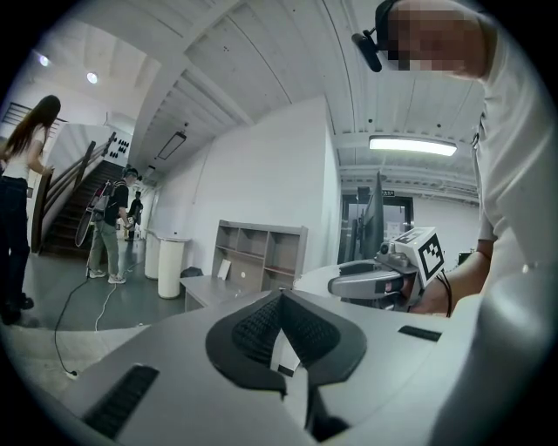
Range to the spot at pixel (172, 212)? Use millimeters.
Roughly 2432 mm.
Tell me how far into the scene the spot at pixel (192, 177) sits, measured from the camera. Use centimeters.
Roughly 217.8 cm.
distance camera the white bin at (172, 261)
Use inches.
Roughly 50.3 in.
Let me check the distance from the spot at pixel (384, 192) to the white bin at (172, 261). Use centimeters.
Roughly 382.0 cm.
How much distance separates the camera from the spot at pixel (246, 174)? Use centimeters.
Roughly 141.5 cm.
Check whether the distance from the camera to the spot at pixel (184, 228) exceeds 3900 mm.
No.
